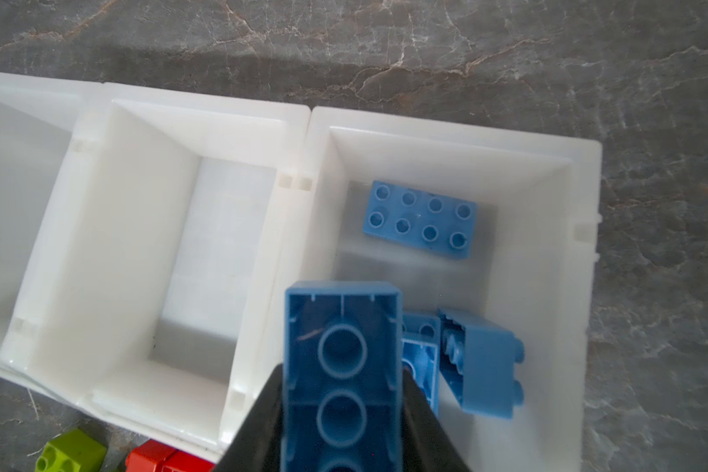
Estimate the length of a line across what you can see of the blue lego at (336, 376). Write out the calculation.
Physical size ≈ 3.1 cm
Edge pixels: (283, 376), (401, 377)
Size in the image = √((401 − 283)² + (377 − 376)²) = 118 px
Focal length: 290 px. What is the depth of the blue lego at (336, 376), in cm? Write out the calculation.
Depth = focal length × physical size ÷ size in the image = 290 × 3.1 ÷ 118 = 7.6 cm
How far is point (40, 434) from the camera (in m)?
0.217
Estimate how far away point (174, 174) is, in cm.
20.4
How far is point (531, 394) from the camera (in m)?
0.112
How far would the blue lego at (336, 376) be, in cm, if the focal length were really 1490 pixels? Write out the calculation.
Depth = focal length × physical size ÷ size in the image = 1490 × 3.1 ÷ 118 = 39.1 cm
